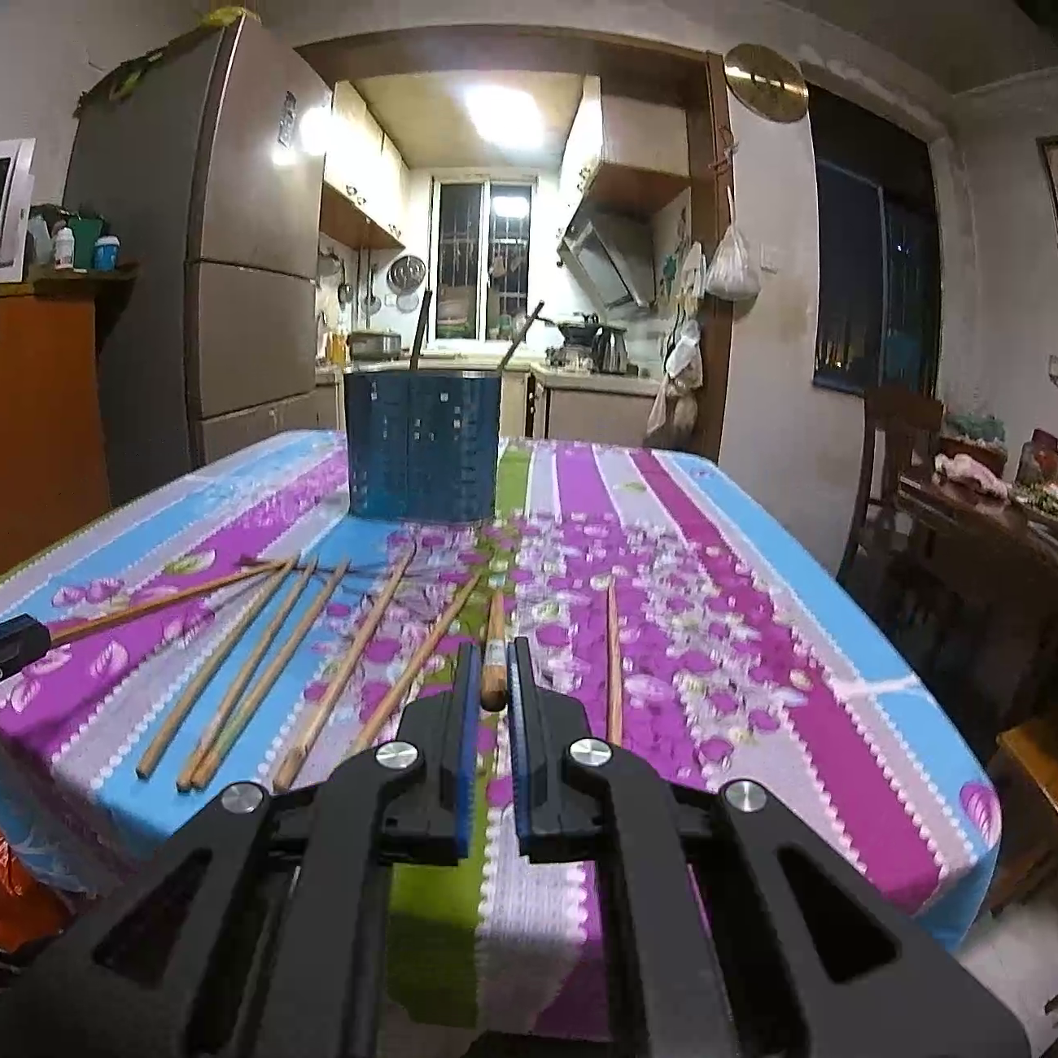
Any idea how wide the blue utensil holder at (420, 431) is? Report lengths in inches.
About 5.6 in across.
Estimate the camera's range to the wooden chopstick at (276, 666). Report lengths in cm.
I'd estimate 25.4 cm.
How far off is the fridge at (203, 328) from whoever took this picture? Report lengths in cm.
That's 85.7 cm.
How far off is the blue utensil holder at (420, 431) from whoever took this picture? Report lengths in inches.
That's 17.2 in.
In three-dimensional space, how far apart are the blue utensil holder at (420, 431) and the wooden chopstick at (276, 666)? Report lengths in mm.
Somewhere around 253 mm.
